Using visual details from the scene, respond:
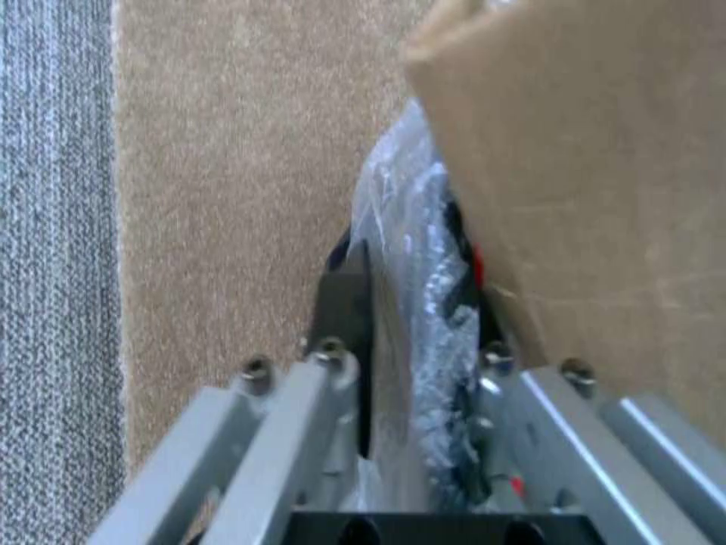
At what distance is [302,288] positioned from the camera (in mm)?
327

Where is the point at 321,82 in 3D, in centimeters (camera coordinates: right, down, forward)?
(-4.0, -14.4, 37.0)

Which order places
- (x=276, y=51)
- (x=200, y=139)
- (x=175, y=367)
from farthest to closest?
(x=276, y=51), (x=200, y=139), (x=175, y=367)

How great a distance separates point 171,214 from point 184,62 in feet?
0.361

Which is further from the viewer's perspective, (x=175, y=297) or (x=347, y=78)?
(x=347, y=78)

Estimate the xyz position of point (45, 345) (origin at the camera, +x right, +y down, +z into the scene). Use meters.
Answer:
(-0.233, 0.040, 0.268)

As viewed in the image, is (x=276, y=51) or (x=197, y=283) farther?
(x=276, y=51)

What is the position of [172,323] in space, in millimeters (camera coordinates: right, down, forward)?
(-150, 30, 292)

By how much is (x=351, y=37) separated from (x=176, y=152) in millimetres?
198

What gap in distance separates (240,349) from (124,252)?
10.8 cm

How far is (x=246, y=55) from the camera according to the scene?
352 mm

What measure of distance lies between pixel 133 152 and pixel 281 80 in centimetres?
14.0

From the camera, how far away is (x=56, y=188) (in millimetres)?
287

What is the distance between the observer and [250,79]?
0.348 m

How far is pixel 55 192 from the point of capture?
0.942ft

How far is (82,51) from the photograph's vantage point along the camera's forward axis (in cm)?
31.1

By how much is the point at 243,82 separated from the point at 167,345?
191 millimetres

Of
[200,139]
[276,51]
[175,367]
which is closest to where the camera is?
[175,367]

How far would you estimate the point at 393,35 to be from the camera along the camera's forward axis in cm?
40.5

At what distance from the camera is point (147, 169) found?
307 millimetres

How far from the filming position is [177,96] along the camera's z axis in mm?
325

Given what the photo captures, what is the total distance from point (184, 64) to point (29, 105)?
0.395 ft
